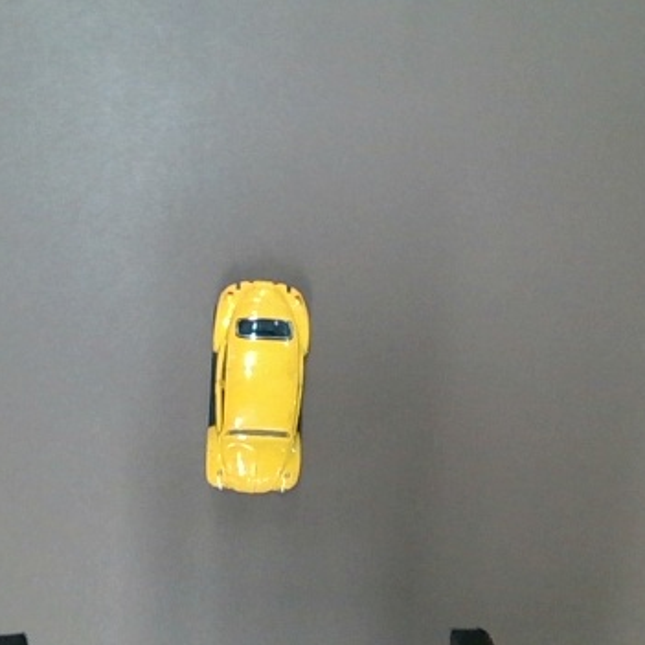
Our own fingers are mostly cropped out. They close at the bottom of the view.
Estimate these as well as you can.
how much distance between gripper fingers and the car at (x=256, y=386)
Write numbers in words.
Nineteen centimetres.
